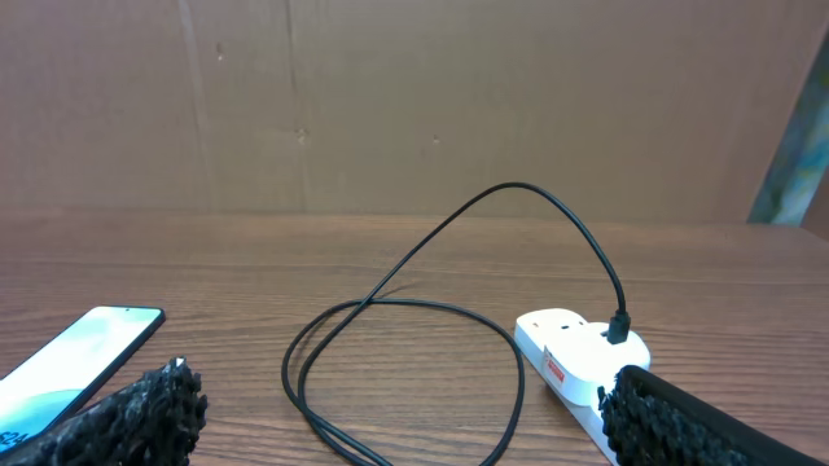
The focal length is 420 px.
Operator: Could you tell me how far to the left or right the phone @ column 56, row 381 is from the fingers? Spell it out.
Robot: twenty-eight centimetres to the left
